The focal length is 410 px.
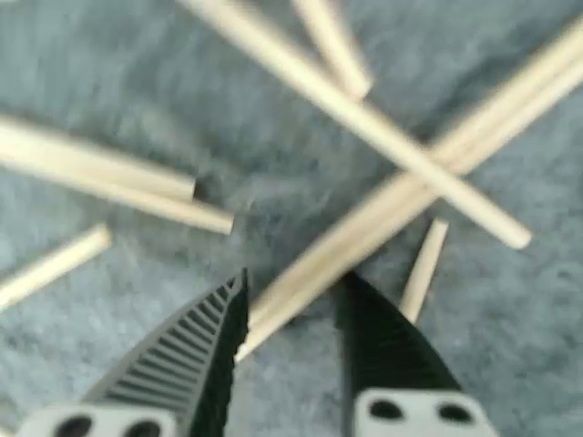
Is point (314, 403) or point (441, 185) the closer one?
point (441, 185)

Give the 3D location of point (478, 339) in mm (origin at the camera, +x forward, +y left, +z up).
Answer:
(130, -59, -37)

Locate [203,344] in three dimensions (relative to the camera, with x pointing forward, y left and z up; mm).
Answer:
(97, 20, -29)

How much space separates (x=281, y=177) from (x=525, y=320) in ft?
0.282

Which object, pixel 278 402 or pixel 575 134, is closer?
pixel 575 134

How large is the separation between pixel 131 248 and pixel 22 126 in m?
0.050

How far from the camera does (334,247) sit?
0.125 m

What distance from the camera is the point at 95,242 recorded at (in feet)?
0.443

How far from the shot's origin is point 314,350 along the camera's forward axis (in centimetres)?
13.8

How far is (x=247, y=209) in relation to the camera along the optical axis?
12.7 cm

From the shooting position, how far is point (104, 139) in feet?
0.412

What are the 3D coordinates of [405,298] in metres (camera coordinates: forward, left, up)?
(0.127, -0.036, -0.024)

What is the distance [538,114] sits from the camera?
0.355 feet

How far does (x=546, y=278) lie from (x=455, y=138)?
0.051 meters

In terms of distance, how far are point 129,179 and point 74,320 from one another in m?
0.058

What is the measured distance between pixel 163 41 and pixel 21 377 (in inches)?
5.35

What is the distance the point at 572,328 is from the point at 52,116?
0.171m

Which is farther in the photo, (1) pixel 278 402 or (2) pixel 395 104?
(1) pixel 278 402

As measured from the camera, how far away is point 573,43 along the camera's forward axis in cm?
10.2

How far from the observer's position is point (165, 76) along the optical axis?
0.387 ft

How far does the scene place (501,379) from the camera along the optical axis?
0.435 ft
